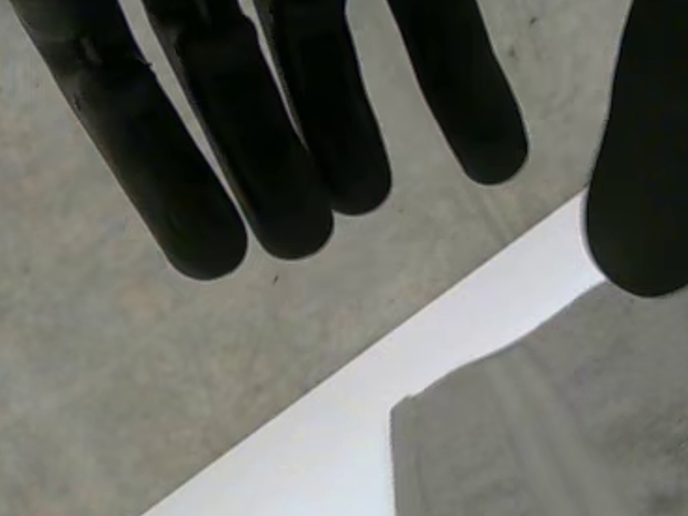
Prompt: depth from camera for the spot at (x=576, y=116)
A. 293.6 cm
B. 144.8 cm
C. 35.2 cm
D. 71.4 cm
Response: D.

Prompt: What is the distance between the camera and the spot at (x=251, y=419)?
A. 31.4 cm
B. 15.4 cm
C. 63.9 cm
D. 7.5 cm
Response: C.

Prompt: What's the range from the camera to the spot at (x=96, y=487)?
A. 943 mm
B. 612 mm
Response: B.

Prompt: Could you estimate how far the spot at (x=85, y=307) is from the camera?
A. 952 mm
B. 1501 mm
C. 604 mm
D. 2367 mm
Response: C.

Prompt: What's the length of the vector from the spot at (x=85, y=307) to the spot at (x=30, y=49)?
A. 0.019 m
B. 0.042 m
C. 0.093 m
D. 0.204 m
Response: D.

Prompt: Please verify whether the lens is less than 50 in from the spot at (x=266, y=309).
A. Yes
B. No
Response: A.

